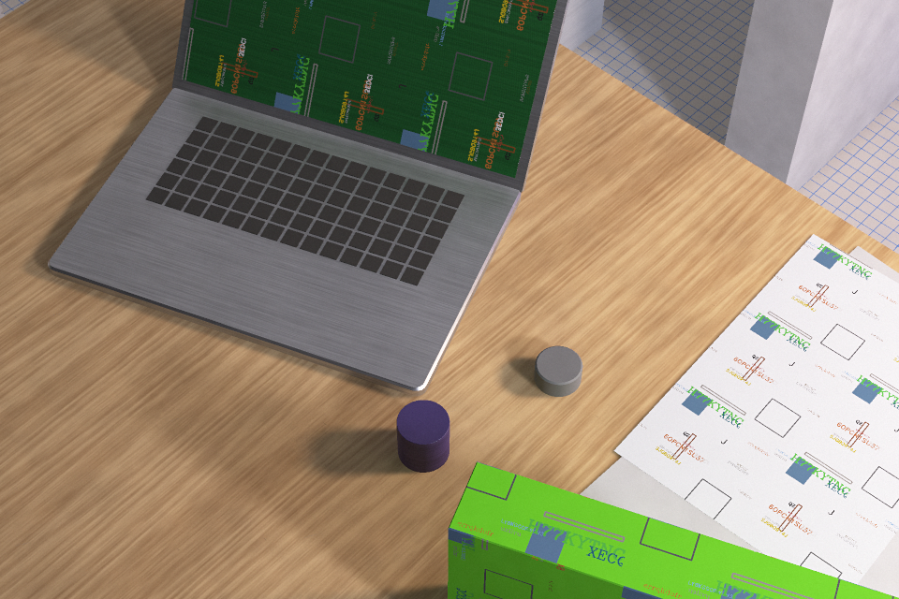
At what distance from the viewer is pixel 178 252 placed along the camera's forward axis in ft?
4.403

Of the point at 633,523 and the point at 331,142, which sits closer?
the point at 633,523

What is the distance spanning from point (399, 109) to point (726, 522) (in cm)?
48.0

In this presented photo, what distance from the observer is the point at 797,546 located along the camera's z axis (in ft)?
3.869

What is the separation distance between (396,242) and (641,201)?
8.97 inches

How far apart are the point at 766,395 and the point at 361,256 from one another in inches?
14.31

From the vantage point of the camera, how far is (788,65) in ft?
6.713

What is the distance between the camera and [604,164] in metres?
1.422

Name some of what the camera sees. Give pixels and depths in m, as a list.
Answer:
- laptop (327, 175): 1.396 m

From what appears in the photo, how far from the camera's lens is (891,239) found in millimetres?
2205

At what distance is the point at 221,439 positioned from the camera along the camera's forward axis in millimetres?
1239

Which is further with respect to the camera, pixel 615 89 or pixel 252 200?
pixel 615 89

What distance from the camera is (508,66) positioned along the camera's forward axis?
135.8 cm

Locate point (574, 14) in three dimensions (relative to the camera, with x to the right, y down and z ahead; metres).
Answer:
(0.192, -0.439, 2.371)

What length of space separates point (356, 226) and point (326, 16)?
19.9cm

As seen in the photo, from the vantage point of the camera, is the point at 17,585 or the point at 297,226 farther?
the point at 297,226

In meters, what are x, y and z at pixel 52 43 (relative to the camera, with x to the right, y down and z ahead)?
(-0.391, -0.253, 1.519)

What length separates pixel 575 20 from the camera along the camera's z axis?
7.820 ft
